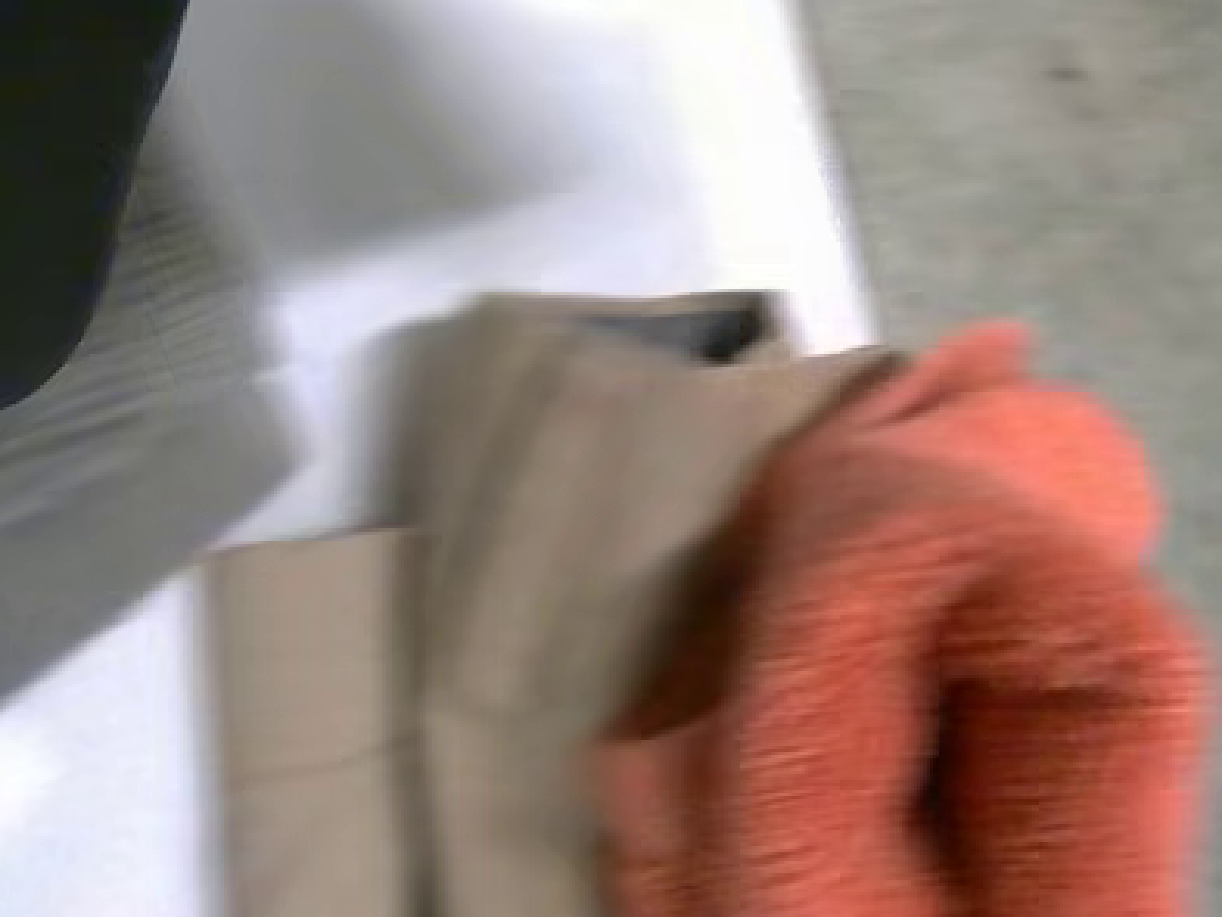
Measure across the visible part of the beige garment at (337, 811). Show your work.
True size: about 2.4 cm
Endpoints: (225, 815), (403, 809)
Apparent size = sqrt((403 - 225)^2 + (815 - 809)^2) = 178 px
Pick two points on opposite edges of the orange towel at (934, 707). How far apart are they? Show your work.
True size: about 7.5 cm
Endpoints: (638, 707), (1208, 707)
Apparent size = 1208 - 638 = 570 px
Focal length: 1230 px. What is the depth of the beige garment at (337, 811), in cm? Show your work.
Depth = focal length * true size / apparent size = 1230 * 2.4 / 178 = 16.6 cm
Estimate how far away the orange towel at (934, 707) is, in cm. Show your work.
Depth = focal length * true size / apparent size = 1230 * 7.5 / 570 = 16.2 cm
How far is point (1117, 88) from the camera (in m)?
0.50
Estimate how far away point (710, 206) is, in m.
0.39
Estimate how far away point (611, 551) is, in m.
0.17
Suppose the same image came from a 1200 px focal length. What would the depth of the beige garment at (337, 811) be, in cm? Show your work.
Depth = focal length * true size / apparent size = 1200 * 2.4 / 178 = 16.2 cm
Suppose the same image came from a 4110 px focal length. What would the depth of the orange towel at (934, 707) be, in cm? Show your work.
Depth = focal length * true size / apparent size = 4110 * 7.5 / 570 = 54.1 cm
